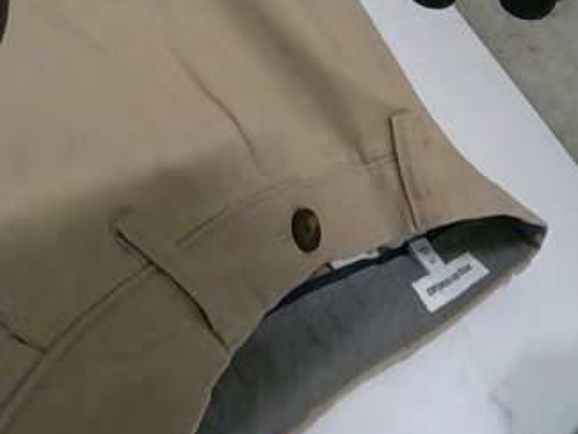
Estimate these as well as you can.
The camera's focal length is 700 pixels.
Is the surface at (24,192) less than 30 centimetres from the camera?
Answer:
yes
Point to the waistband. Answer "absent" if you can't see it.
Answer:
(105,431)
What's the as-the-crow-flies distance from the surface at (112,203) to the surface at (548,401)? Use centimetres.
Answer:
26.5 centimetres
